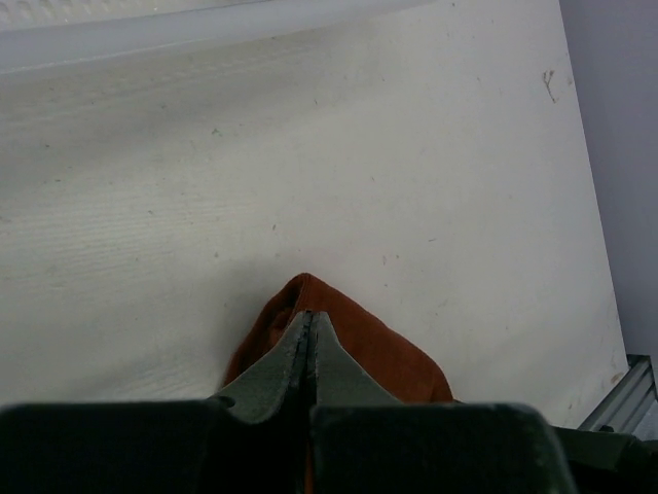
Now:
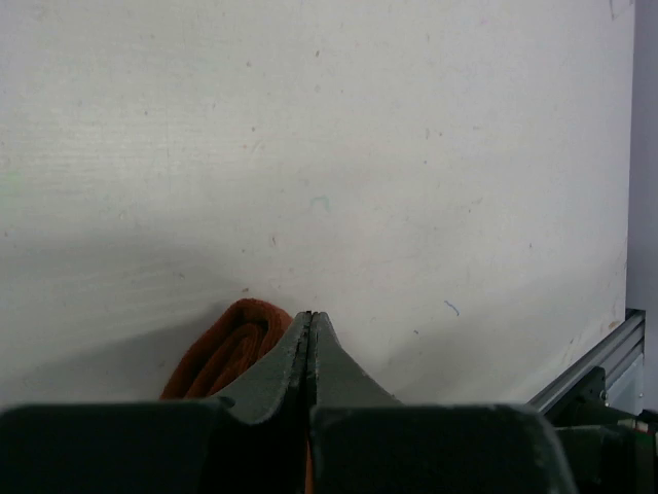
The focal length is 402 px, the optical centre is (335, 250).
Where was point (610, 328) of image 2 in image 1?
[613, 382]
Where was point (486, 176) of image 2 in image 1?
[450, 278]
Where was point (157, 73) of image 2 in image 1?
[144, 285]
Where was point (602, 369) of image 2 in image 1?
[612, 427]
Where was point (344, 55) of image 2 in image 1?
[299, 219]
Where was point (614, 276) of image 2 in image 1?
[606, 330]
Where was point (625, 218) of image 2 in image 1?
[607, 271]
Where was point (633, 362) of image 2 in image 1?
[647, 412]
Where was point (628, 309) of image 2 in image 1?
[631, 356]
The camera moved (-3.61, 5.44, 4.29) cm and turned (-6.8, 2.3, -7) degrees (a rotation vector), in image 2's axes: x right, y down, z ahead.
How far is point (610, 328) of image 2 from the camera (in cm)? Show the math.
In image 1: (613, 382)
Lens distortion: small
Without the rotation = (613, 382) rotated by (6.8, -2.3, 7) degrees = (567, 358)
Disparity in x = 567 - 610 = -43 px
Pixels from centre = 567 - 335 = 232 px
Depth = (focal length * move right - pixels from centre * move ahead) / disparity = (402 * (-3.61) - 232 * 4.29) / (-43) = (-1451.22 - 995.28) / (-43) = -2446.5 / (-43) = 56.9 cm
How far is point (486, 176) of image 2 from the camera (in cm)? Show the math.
In image 1: (450, 278)
Lens distortion: small
Without the rotation = (450, 278) rotated by (6.8, -2.3, 7) degrees = (431, 243)
Disparity in y = 243 - 176 = 67 px
Pixels from centre = 243 - 250 = -7 px
Depth = (focal length * move down - pixels from centre * move ahead) / disparity = (402 * 5.44 - (-7) * 4.29) / 67 = (2186.88 - (-30.03)) / 67 = 2216.91 / 67 = 33.1 cm
